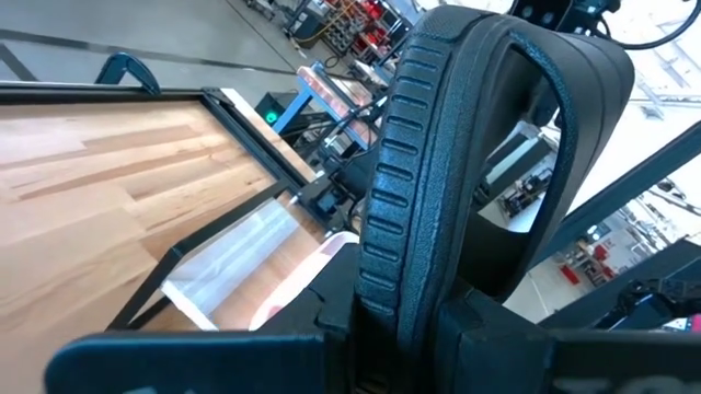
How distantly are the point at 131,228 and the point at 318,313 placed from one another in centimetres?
48.4

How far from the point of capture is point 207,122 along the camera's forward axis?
2.536 feet

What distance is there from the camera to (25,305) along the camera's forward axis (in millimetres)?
322

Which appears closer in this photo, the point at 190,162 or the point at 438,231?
the point at 438,231

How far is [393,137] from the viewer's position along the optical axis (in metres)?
0.072

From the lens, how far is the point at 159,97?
68.4 centimetres

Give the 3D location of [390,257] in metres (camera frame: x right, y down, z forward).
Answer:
(0.008, 0.012, 0.073)

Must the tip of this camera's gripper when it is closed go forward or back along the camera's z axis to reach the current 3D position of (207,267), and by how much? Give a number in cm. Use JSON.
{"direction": "forward", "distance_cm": 19.2}

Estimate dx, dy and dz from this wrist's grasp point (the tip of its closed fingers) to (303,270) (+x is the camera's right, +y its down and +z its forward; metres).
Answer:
(-0.054, 0.045, 0.210)

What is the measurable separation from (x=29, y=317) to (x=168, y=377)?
0.404 meters

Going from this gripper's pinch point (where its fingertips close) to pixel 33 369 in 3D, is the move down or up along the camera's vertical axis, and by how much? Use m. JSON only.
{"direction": "down", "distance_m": 0.124}

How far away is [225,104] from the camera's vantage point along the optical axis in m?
0.854

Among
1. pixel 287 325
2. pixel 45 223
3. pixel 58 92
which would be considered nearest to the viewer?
pixel 287 325

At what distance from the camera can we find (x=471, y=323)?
61 millimetres

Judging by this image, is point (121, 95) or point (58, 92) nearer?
point (58, 92)

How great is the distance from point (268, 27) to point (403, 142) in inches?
222.47

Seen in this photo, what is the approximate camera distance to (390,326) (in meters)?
0.074

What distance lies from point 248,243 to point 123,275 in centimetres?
17.3

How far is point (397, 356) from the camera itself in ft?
0.248

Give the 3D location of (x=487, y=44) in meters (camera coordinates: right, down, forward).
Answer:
(0.027, -0.031, 0.071)

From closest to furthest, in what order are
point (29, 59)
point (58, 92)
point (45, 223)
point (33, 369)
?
1. point (33, 369)
2. point (45, 223)
3. point (58, 92)
4. point (29, 59)

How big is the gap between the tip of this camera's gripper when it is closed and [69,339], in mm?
369

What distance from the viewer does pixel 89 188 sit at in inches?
17.73

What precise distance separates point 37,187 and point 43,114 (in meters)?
0.141

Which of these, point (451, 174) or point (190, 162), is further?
point (190, 162)

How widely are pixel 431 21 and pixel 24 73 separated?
2327 mm

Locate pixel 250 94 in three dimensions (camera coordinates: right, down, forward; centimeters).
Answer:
(-99.4, -102.1, 343.1)
